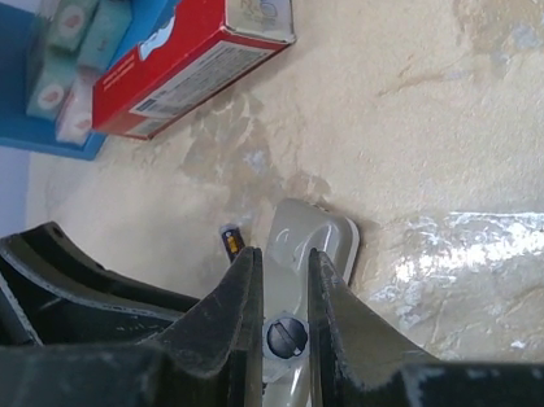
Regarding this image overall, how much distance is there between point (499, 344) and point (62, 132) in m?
0.45

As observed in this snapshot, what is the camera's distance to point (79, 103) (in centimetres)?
47.6

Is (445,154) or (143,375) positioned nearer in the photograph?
(143,375)

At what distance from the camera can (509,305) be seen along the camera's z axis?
0.17 metres

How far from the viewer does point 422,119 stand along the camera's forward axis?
205 mm

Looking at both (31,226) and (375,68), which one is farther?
(31,226)

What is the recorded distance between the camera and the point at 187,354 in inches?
3.01

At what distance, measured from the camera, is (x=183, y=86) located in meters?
0.32

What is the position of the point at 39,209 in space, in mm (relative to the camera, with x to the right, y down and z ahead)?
(-309, 8, 690)

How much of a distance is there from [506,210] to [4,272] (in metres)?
0.21

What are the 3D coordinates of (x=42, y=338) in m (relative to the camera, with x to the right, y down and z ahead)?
(-0.106, 0.063, 0.240)

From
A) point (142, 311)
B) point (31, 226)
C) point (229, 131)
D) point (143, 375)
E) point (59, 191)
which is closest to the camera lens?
point (143, 375)

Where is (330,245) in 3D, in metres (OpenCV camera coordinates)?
(0.025, 0.018, 0.217)

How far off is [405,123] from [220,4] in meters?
0.12

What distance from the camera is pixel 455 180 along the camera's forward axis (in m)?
0.19

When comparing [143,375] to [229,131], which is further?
[229,131]

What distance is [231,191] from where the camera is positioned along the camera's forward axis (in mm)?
313

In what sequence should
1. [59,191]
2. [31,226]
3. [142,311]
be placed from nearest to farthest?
[142,311], [59,191], [31,226]

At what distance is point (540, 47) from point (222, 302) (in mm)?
140

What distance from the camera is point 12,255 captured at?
0.773ft

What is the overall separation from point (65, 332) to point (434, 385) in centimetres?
25.0

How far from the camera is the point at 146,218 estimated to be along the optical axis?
0.41m

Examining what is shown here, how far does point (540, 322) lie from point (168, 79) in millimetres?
237
